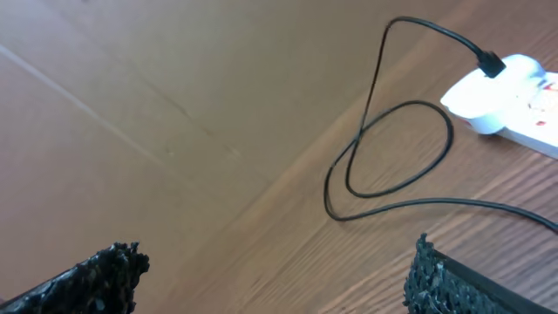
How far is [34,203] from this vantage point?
0.688 metres

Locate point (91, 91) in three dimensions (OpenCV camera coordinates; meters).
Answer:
(-0.387, -0.135, 0.586)

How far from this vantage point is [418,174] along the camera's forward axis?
12.68 inches

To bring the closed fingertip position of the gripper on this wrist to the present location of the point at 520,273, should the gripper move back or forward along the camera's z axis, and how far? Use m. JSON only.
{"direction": "forward", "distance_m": 0.099}

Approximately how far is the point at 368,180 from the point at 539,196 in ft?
0.630

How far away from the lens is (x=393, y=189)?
1.115 ft

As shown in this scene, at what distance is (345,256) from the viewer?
33.2 centimetres

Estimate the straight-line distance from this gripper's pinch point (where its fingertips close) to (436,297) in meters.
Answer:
0.049

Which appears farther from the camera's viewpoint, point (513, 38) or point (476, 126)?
point (513, 38)

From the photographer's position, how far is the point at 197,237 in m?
0.731

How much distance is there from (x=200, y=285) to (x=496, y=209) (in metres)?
0.563

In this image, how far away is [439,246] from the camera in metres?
0.251

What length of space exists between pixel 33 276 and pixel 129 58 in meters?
0.688

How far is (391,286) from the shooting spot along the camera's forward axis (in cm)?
26.2

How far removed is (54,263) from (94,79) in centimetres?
53.8

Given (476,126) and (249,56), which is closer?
(476,126)

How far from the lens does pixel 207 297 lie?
544 mm

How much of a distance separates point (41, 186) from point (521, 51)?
0.933m

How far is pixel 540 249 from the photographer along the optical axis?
0.194 metres

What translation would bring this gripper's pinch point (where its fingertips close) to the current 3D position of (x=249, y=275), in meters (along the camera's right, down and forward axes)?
(-0.045, 0.167, 0.381)

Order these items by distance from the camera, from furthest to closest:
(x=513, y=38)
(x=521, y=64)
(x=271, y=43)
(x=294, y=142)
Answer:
(x=294, y=142)
(x=271, y=43)
(x=513, y=38)
(x=521, y=64)

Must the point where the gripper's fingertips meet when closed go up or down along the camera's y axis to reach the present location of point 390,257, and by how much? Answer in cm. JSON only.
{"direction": "down", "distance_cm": 6.8}

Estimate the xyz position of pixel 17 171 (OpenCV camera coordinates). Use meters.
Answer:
(-0.605, 0.037, 0.653)

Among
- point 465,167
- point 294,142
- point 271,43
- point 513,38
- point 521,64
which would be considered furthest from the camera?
point 294,142

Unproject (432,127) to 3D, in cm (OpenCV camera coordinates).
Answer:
(19.8, -3.5, 35.8)

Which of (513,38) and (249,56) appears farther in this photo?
(249,56)

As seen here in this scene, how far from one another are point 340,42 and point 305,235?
0.376m
